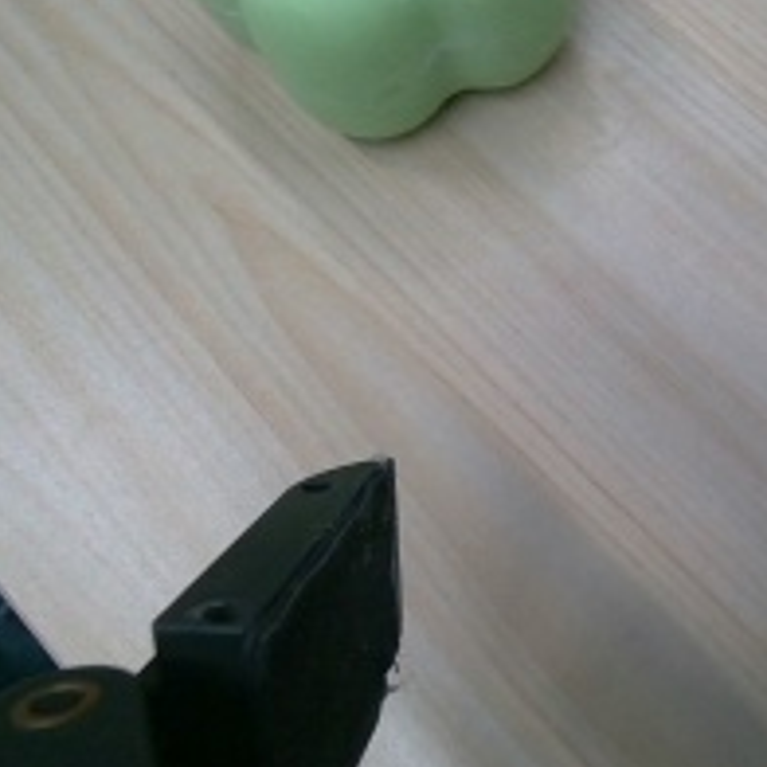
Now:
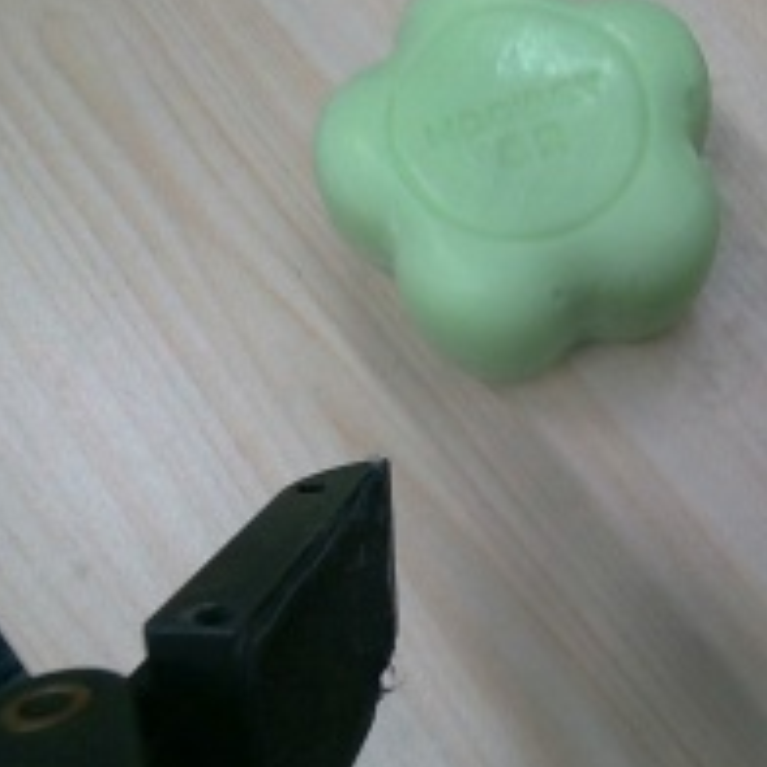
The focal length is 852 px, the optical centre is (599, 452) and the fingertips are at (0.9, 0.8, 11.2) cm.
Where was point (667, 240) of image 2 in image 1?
out of view
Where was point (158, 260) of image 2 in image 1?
[34, 78]
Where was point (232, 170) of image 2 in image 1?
out of view
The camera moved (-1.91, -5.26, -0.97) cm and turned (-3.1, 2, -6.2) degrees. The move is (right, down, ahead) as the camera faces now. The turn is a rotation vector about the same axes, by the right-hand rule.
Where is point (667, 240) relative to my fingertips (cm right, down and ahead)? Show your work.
In image 1: out of view, so can't triangulate
Depth ≈ 12.5 cm
Right of the camera = (x - centre x) · depth / focal length = (667 - 599) · 12.5 / 852 = 1.0 cm
Down from the camera = (y - centre y) · depth / focal length = (240 - 452) · 12.5 / 852 = -3.1 cm
From the fingertips = (right, down, depth) - fingertips = (1.0, -3.1, 12.5) - (0.9, 0.8, 11.2) = (0.1, -3.9, 1.3) cm
Between the fingers? no
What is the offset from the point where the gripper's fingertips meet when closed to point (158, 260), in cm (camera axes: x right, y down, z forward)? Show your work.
In image 1: (34, 78)
Lens distortion: small
With the camera's turn undone = (34, 78) rotated by (3.1, -2, 6.2) degrees = (22, -52)
Shift in y = -52 - 260 = -312 px
Pixels from centre = -52 - 452 = -504 px
Depth = (focal length · move down - pixels from centre · move ahead) / shift = (852 · (-5.26) - (-504) · (-0.97)) / (-312) = (-4481.52 - 488.88) / (-312) = -4970.4 / (-312) = 15.9 cm
Right of the camera = (x - centre x) · depth / focal length = (158 - 599) · 15.9 / 852 = -8.2 cm
Down from the camera = (y - centre y) · depth / focal length = (260 - 452) · 15.9 / 852 = -3.6 cm
From the fingertips = (right, down, depth) - fingertips = (-8.2, -3.6, 15.9) - (0.9, 0.8, 11.2) = (-9.1, -4.4, 4.7) cm
Between the fingers? no
